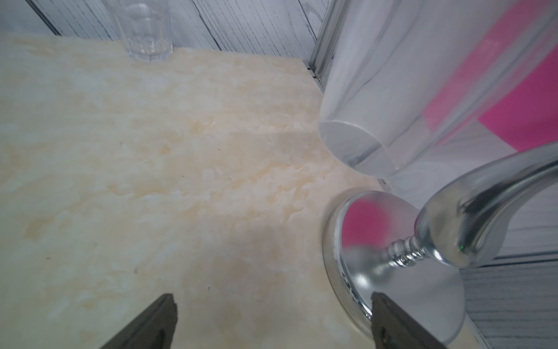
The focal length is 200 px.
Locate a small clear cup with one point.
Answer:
[144, 30]

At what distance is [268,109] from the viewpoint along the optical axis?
0.290m

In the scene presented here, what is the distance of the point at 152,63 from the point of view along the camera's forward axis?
0.279m

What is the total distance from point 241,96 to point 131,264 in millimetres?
231

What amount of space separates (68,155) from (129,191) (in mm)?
68

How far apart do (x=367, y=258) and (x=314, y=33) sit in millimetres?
408

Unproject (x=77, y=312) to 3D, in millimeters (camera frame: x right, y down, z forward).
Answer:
(-133, 82, 130)

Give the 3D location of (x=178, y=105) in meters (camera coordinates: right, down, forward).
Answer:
(-0.124, -0.088, 0.249)

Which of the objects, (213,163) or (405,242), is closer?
(405,242)

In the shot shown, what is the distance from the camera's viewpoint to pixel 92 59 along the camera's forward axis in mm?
254

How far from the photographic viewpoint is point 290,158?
250 millimetres

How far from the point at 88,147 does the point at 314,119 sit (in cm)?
27.6

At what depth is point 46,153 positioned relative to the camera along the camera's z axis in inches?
7.02

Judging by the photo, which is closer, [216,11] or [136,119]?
[136,119]

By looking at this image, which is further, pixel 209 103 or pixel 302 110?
pixel 302 110

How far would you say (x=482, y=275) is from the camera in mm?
217

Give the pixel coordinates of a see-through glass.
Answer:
(377,91)

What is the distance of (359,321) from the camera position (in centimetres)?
16.7

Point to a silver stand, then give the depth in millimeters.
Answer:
(377, 236), 200 millimeters

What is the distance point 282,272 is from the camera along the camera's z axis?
0.578 feet
